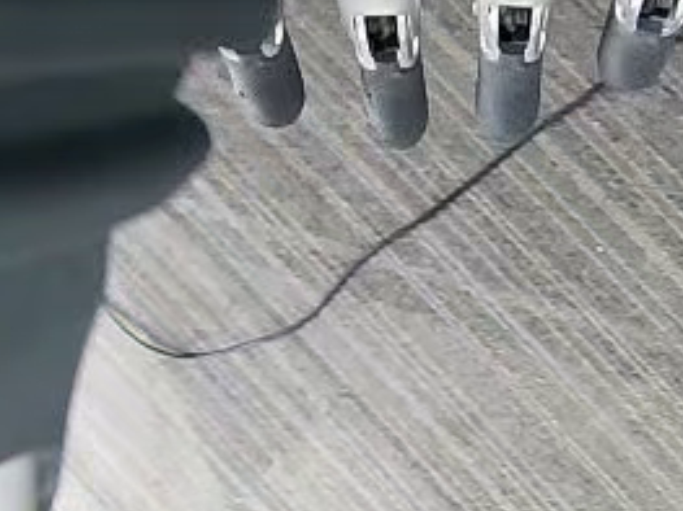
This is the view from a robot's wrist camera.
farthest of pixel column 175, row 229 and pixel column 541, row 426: pixel column 175, row 229
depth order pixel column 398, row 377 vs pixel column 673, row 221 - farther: pixel column 398, row 377
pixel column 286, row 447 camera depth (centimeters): 98.3
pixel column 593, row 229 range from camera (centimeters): 68.4
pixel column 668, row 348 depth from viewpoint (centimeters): 68.6
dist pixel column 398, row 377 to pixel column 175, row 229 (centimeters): 31.0
